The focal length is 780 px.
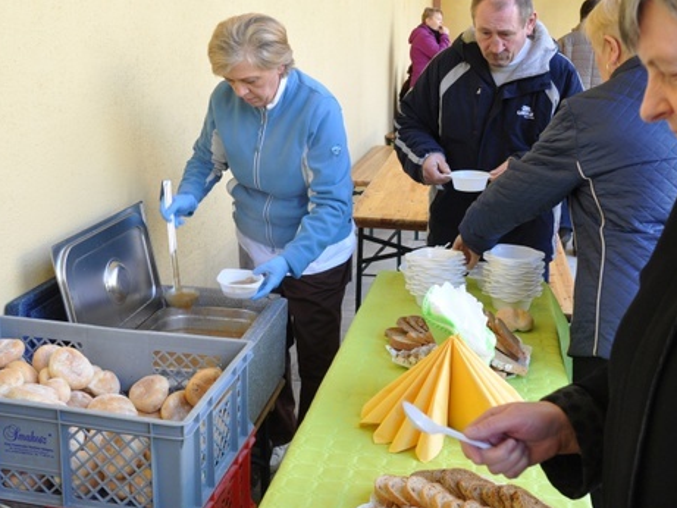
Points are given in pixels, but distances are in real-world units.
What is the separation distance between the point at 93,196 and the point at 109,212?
0.12m

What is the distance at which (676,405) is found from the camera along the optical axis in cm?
79

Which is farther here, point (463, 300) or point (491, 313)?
point (491, 313)

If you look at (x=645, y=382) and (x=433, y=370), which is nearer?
(x=645, y=382)

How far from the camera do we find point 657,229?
1779 mm

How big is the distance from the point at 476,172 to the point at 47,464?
1.68 m

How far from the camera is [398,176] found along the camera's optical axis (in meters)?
4.90

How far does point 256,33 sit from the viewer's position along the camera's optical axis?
2291mm

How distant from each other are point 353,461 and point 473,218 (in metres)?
0.91

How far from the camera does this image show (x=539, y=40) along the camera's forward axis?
292 cm

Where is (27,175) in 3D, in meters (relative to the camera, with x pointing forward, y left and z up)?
(1.99, 0.78, 0.20)

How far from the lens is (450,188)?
3094mm

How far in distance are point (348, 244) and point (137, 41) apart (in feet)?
3.21

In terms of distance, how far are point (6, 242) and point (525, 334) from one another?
1363 mm

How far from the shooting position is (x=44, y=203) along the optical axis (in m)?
2.08

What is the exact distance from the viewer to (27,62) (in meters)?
1.95

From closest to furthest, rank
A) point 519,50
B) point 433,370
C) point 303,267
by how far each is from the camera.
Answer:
point 433,370, point 303,267, point 519,50

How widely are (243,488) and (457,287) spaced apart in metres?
0.82

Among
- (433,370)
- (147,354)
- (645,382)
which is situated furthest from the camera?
(147,354)

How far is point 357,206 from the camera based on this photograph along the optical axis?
4.16 m

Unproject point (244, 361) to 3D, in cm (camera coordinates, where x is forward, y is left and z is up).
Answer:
(178, 21, -24)

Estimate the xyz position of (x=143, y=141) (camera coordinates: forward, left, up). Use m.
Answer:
(2.62, 0.65, 0.37)

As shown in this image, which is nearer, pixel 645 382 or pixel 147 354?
pixel 645 382
